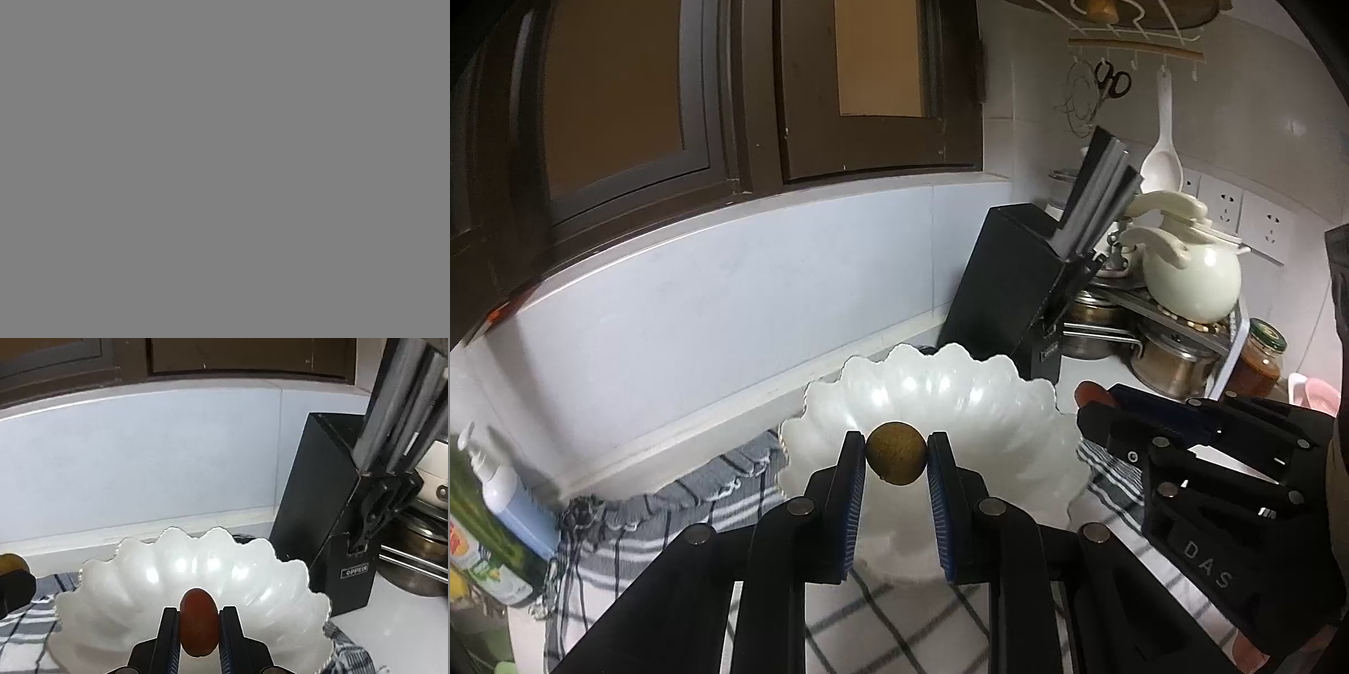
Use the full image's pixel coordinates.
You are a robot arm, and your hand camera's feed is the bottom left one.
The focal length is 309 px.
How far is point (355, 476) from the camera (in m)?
0.24
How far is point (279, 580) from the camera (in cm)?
35.3
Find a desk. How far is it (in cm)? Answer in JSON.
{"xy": [410, 639], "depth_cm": 30.7}
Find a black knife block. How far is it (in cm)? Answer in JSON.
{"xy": [325, 510], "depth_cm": 29.7}
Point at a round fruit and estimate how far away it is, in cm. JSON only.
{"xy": [10, 564], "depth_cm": 13.8}
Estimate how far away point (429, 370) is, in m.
0.16
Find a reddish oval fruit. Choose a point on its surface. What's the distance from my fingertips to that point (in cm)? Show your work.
Where the fingertips would meet: at (201, 618), depth: about 12.9 cm
Reddish oval fruit: at (199, 622), depth: about 11.7 cm
Ahead = object depth - fingertip depth = 11.7 - 12.9 = -1.2 cm
Right of the fingertips: about -0.1 cm
Down from the fingertips: about -0.2 cm
Distance = sqrt(ahead^2 + right^2 + down^2) = sqrt((-1.2)^2 + (-0.1)^2 + (-0.2)^2) = 1.2 cm
